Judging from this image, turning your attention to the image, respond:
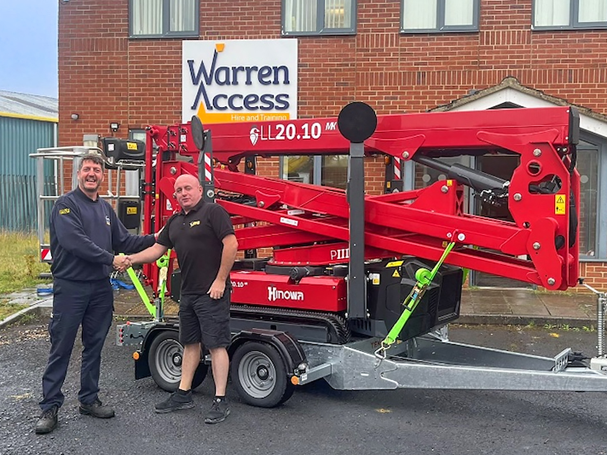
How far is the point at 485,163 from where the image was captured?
1126 centimetres

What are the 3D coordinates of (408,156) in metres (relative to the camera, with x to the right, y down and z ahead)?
(0.87, -0.59, 5.86)

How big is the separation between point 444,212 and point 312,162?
6441 millimetres

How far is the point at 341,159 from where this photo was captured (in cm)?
1186

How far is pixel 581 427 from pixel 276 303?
8.45ft

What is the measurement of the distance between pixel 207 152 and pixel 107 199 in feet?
19.7

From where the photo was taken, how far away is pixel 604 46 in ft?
36.7

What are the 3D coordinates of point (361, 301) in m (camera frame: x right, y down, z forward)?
(0.47, 0.60, 5.66)

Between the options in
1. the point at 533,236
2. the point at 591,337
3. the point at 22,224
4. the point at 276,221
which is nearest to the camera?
the point at 533,236

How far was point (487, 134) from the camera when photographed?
550 cm

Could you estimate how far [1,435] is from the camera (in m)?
5.05

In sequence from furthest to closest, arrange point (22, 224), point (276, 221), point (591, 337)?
point (22, 224) > point (591, 337) > point (276, 221)

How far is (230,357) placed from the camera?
580 cm

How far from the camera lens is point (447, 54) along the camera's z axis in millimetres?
11544

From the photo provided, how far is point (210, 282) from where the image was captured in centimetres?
531

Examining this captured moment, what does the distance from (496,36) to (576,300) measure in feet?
14.5

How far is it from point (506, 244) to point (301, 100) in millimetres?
7167

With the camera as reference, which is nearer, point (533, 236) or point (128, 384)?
point (533, 236)

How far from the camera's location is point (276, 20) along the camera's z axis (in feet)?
39.1

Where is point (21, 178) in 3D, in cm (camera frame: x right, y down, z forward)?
(-873, -153, 2193)

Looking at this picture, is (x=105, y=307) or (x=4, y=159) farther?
(x=4, y=159)

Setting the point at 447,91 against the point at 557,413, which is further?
the point at 447,91

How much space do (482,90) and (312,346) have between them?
6904 mm
